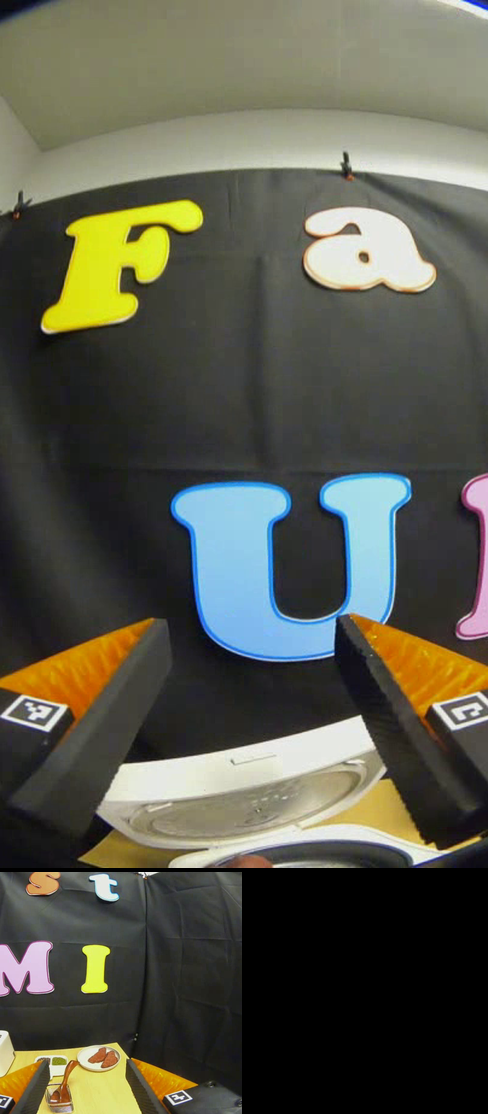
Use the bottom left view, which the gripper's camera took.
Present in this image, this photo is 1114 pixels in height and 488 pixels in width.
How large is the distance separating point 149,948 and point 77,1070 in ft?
2.95

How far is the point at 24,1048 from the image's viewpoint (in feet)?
2.42

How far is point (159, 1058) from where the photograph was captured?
938 millimetres

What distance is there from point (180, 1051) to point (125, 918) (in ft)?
3.24

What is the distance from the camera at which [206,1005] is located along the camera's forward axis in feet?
2.40

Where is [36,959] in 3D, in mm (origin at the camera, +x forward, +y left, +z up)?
(701, 430, 204)

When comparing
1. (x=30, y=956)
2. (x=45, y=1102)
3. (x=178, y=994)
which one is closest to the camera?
(x=45, y=1102)

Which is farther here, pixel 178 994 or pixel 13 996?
pixel 178 994

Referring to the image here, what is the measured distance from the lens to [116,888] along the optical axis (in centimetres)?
84.4

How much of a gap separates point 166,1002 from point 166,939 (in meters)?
0.44

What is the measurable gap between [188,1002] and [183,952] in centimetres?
31.3

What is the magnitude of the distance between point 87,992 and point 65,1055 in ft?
1.36

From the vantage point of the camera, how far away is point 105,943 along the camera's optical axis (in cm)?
87.2

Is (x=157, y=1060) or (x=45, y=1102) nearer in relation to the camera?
(x=45, y=1102)

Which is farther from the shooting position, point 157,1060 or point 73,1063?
point 157,1060

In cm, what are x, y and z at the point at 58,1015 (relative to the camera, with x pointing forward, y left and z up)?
(80.8, 34.6, -14.3)

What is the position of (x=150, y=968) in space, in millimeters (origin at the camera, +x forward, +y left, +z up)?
(988, -199, 178)

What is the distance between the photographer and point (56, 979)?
77.2 cm

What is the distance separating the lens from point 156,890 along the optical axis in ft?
2.88

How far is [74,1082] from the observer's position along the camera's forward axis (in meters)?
0.49

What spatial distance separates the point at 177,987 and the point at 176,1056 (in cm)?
46.9

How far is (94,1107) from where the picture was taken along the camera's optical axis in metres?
0.37

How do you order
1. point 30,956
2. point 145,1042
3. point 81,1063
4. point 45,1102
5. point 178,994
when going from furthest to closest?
point 145,1042
point 178,994
point 30,956
point 81,1063
point 45,1102
